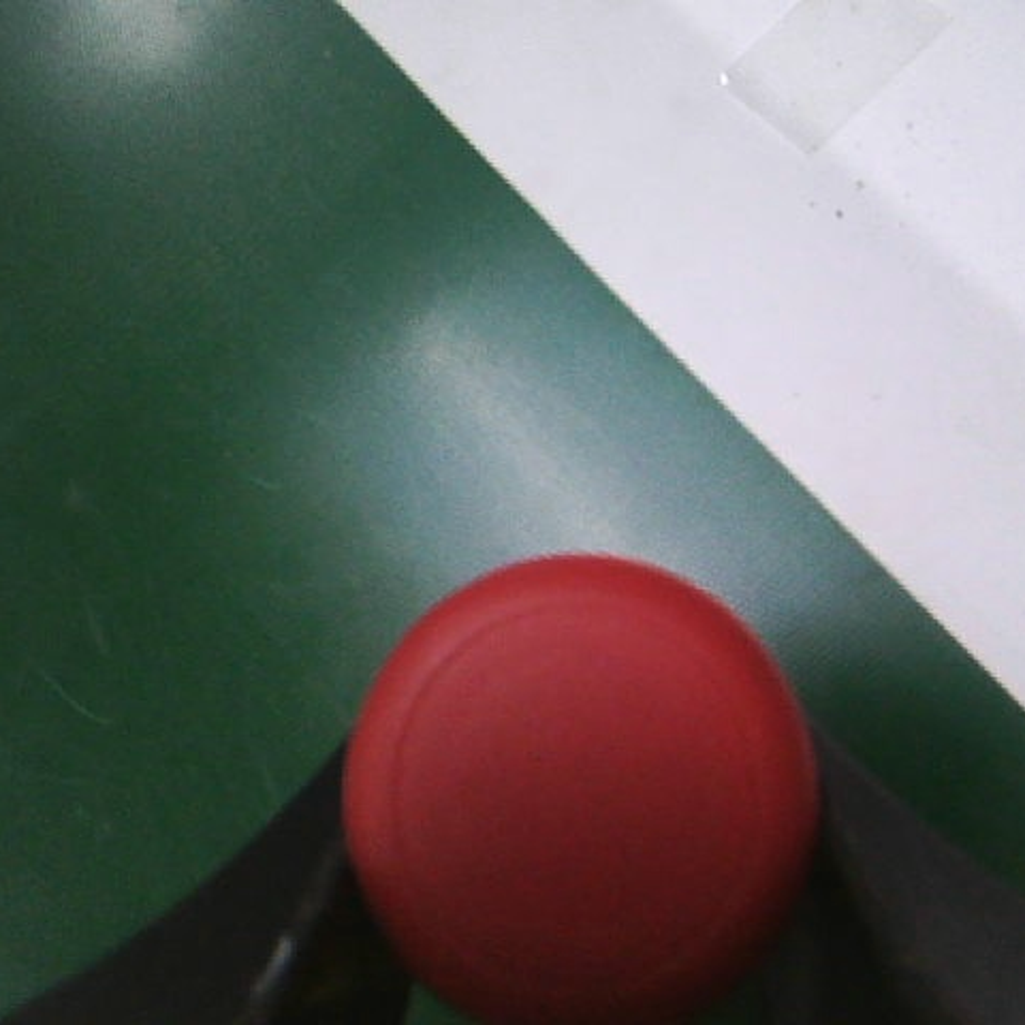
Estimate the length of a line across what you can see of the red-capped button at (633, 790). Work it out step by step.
Real size: about 3.8 cm
Opposite edges: (344, 790), (816, 790)
Size in the image = 816 - 344 = 472 px
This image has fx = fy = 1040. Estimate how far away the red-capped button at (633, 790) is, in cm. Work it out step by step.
Distance from the camera = focal length * real size / size in the image = 1040 * 3.8 / 472 = 8.4 cm
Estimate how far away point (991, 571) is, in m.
0.218
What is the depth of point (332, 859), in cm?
8.2
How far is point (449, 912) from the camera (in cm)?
8.0
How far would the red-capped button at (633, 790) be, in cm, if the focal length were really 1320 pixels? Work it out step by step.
Distance from the camera = focal length * real size / size in the image = 1320 * 3.8 / 472 = 10.6 cm
